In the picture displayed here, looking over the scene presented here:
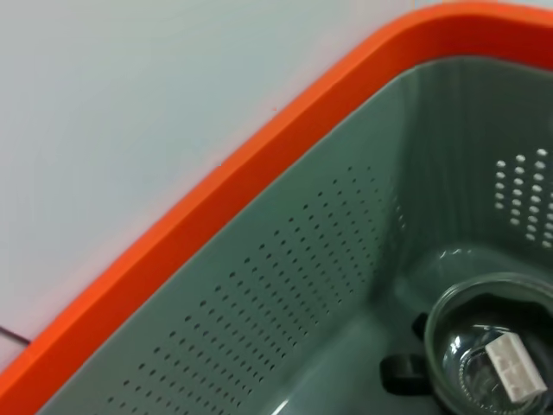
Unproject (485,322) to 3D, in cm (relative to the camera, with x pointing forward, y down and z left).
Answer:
(28.5, 6.0, -11.5)

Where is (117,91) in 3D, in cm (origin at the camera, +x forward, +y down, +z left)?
(18.9, -4.3, 5.5)

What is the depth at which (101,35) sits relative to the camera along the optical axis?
0.18m

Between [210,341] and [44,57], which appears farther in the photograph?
[210,341]

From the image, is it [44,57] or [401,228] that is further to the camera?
[401,228]

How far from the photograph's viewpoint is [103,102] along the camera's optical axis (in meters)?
0.19

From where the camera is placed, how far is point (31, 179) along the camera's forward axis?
18.6 centimetres

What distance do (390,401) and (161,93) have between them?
0.24 metres

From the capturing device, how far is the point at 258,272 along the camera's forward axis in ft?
0.89

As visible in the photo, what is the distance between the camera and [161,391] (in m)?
0.27

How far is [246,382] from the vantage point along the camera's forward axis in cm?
32.2

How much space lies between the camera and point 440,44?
24.3 cm

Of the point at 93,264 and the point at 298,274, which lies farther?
the point at 298,274

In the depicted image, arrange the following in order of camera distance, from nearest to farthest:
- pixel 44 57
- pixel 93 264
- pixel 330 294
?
pixel 44 57 → pixel 93 264 → pixel 330 294

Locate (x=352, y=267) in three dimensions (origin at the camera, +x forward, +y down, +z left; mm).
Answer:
(329, 35, -51)

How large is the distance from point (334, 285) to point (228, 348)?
0.260 feet

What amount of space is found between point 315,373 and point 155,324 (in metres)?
0.15

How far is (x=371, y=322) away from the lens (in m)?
0.36

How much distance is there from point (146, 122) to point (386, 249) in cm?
19.6

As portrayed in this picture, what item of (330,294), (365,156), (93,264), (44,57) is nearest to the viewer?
(44,57)

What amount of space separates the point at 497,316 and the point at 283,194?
0.442ft

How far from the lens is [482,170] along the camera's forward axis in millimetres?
296

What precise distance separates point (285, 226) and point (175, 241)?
6.3cm
